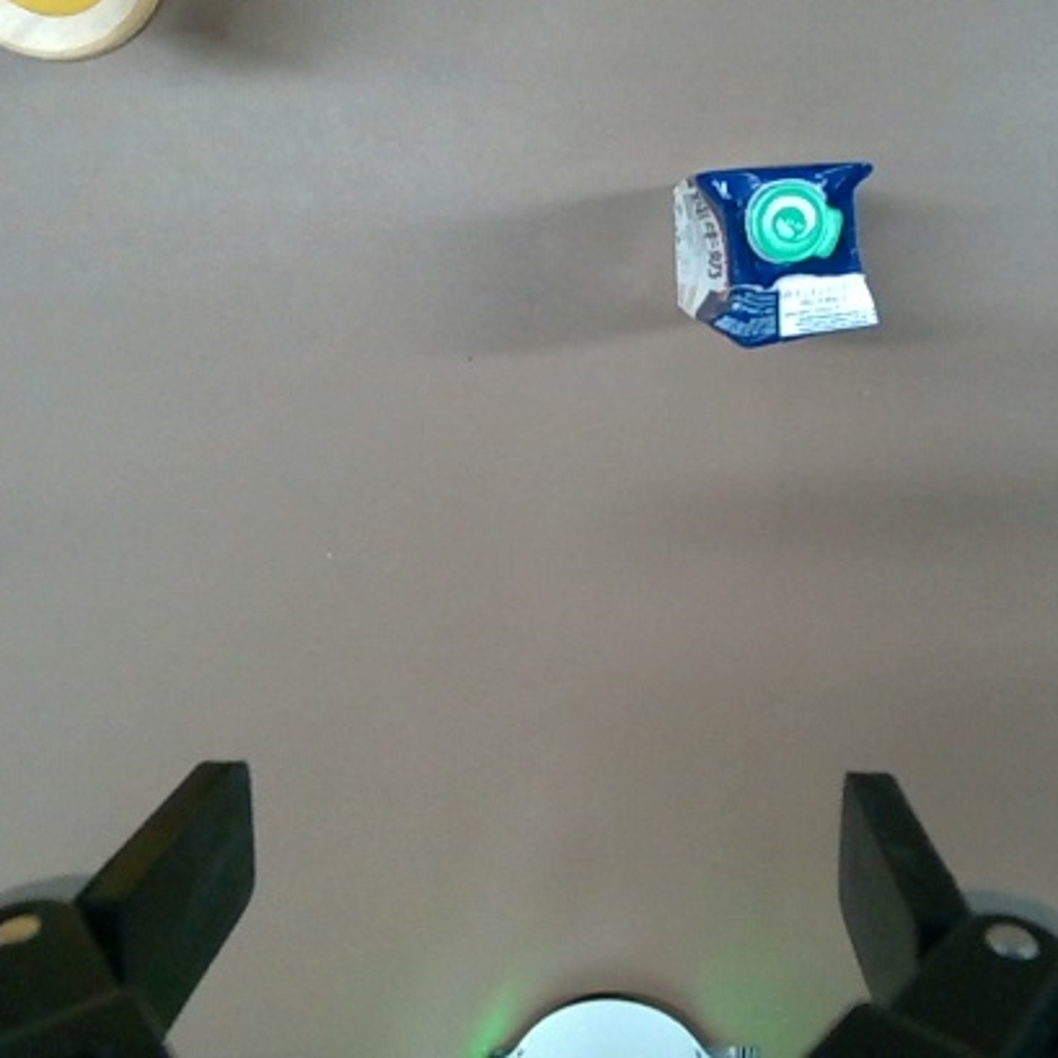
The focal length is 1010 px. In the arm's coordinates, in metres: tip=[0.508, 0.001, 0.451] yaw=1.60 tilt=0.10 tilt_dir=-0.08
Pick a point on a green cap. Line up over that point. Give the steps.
Green cap: pixel (795, 228)
Spot straight below the gripper: (601, 413)
Offset right in the image ≈ 0.082 m
Offset up in the image ≈ 0.103 m
Image right, in the arm's axes = (cos(yaw), sin(yaw)) = (cos(1.60), sin(1.60)) = (-0.029, 1.000)
Image up, in the arm's axes = (-sin(yaw), cos(yaw)) = (-1.000, -0.029)
Move = offset right * image right + offset up * image up = 0.082 * (-0.029, 1.000) + 0.103 * (-1.000, -0.029) = (-0.105, 0.079) m
Goal = tip + move = (0.508, 0.001) + (-0.105, 0.079) = (0.403, 0.080) m
Distance to move = sqrt((-0.105)^2 + 0.079^2) = 0.131 m
Lined up before moving (within 0.02 m)? 0.131 >= 0.02, so no
